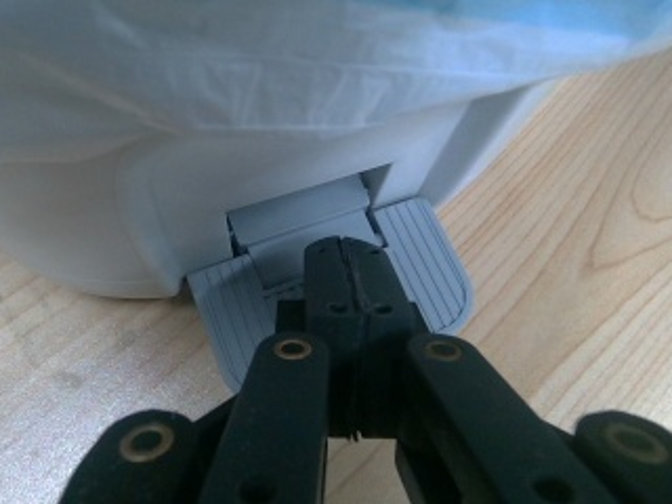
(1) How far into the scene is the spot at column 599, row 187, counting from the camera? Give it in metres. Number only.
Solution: 0.157
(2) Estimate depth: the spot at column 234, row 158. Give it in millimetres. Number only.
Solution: 76
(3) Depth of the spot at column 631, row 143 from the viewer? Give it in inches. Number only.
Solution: 6.6
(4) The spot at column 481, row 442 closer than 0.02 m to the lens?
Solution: no
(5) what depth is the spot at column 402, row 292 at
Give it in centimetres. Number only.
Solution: 8.5
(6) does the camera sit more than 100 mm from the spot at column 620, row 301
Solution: yes
